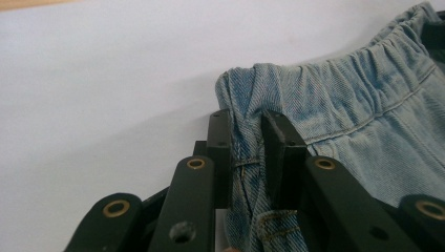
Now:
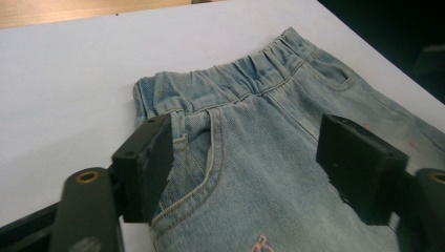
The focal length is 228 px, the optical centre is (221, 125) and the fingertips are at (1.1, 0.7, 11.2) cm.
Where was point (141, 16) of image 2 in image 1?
out of view
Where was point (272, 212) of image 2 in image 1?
out of view
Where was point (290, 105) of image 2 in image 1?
[422, 132]
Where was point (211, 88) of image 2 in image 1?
[321, 102]
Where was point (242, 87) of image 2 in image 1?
[363, 108]
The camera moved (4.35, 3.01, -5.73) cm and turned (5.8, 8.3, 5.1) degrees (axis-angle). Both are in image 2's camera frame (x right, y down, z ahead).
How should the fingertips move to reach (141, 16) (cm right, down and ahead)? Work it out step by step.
Match in image 1: out of view, so can't triangulate
Depth ~ 25.7 cm
Right of the camera = (x - centre x) * depth / focal length = (141 - 221) * 25.7 / 228 = -9.0 cm
Down from the camera = (y - centre y) * depth / focal length = (16 - 125) * 25.7 / 228 = -12.3 cm
From the fingertips = (right, down, depth) - fingertips = (-9.0, -12.3, 25.7) - (1.1, 0.7, 11.2) = (-10.1, -13.0, 14.5) cm
Between the fingers? no
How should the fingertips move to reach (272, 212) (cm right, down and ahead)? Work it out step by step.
Match in image 1: out of view, so can't triangulate
Depth ~ 16.3 cm
Right of the camera = (x - centre x) * depth / focal length = (272 - 221) * 16.3 / 228 = 3.6 cm
Down from the camera = (y - centre y) * depth / focal length = (212 - 125) * 16.3 / 228 = 6.2 cm
From the fingertips = (right, down, depth) - fingertips = (3.6, 6.2, 16.3) - (1.1, 0.7, 11.2) = (2.5, 5.5, 5.1) cm
Between the fingers? no
